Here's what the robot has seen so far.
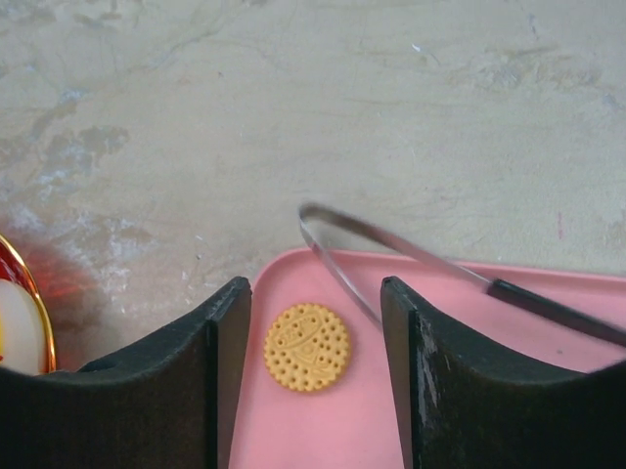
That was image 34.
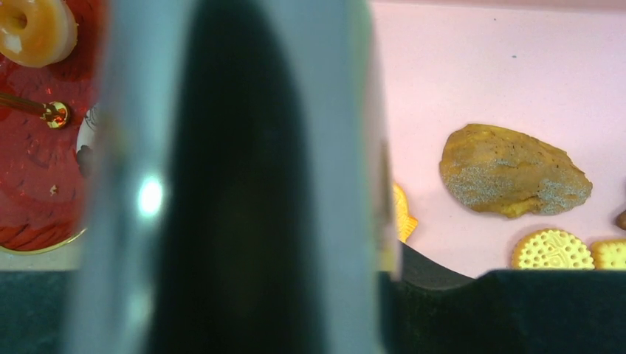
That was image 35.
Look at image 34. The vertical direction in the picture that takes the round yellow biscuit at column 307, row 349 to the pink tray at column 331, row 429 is down.
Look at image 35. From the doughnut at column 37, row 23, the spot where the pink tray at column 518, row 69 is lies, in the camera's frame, 374 millimetres right, 45 millimetres down and 22 millimetres back.
